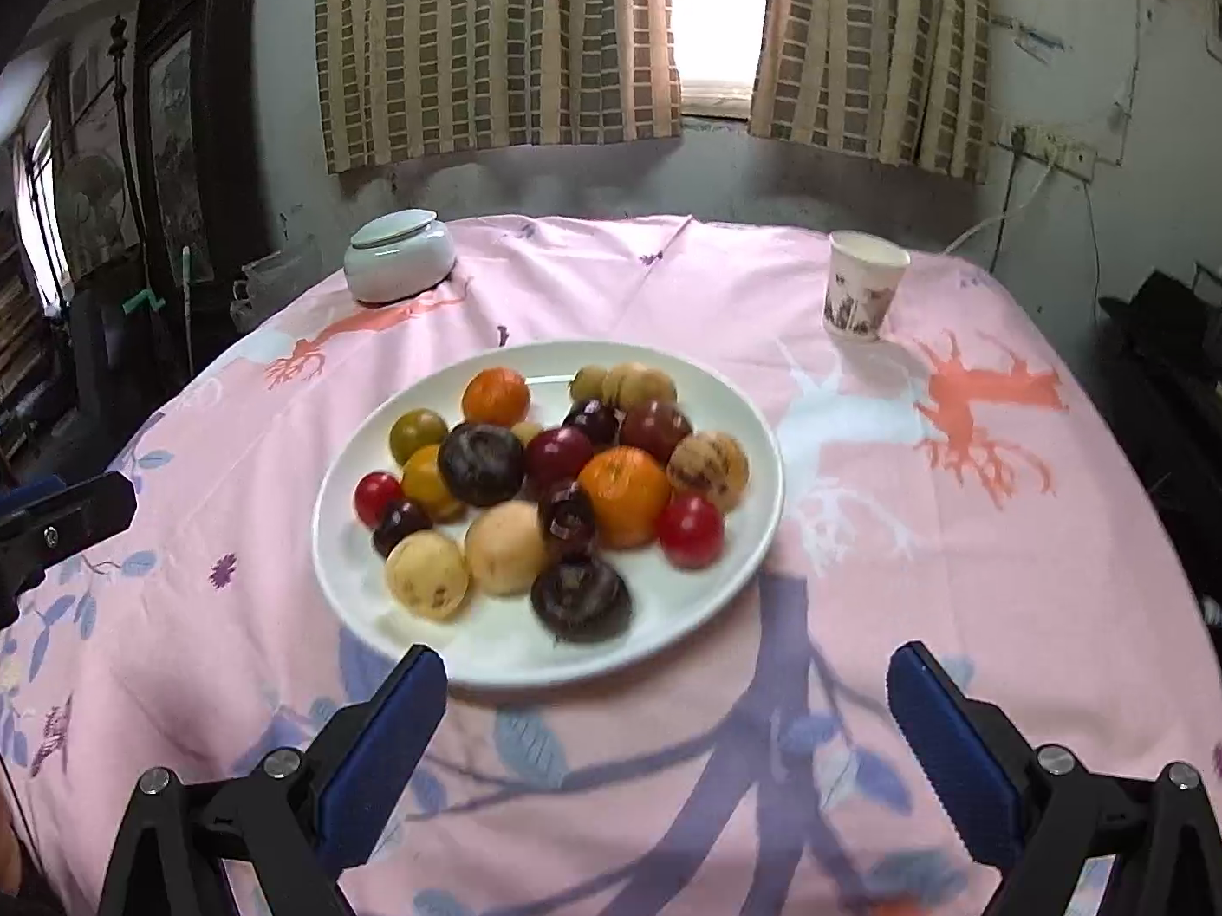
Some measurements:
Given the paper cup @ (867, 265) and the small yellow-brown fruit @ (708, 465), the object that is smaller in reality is the small yellow-brown fruit.
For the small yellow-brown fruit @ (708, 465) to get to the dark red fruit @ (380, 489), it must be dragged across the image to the left.
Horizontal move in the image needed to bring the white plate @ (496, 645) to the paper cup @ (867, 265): right.
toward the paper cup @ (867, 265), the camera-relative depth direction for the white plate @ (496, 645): farther
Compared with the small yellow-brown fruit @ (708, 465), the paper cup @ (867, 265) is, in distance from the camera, farther.
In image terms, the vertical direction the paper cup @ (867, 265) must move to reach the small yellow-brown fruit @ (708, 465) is down.
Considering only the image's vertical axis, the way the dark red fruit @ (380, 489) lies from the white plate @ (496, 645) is up.
